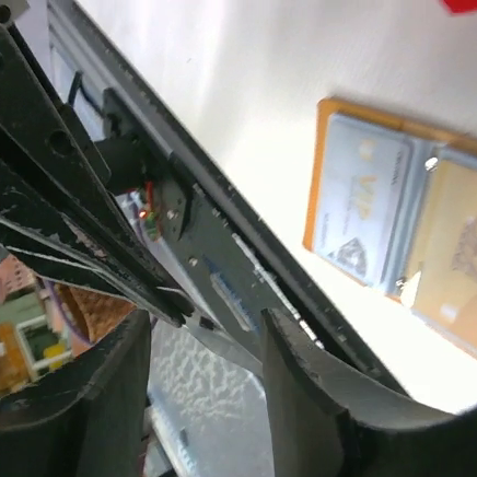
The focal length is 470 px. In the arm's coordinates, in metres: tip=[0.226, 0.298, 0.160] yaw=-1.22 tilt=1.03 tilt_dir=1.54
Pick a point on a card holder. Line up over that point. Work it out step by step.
Card holder: at (461, 224)
Where the gripper would land: (469, 210)
Gap right in the picture ≈ -0.002 m
Gap up in the picture ≈ -0.008 m
Picture right, in the arm's axes = (cos(yaw), sin(yaw)) = (cos(-1.22), sin(-1.22)) = (0.344, -0.939)
Picture up, in the arm's axes = (-sin(yaw), cos(yaw)) = (0.939, 0.344)
Move = gap right × picture right + gap up × picture up = -0.002 × (0.344, -0.939) + (-0.008) × (0.939, 0.344) = (-0.008, -0.001) m
Goal = tip + move = (0.226, 0.298) + (-0.008, -0.001) = (0.218, 0.297) m
Length of the move = √((-0.008)² + (-0.001)²) = 0.008 m
Lined up already (within 0.02 m)? 0.008 < 0.02, so yes
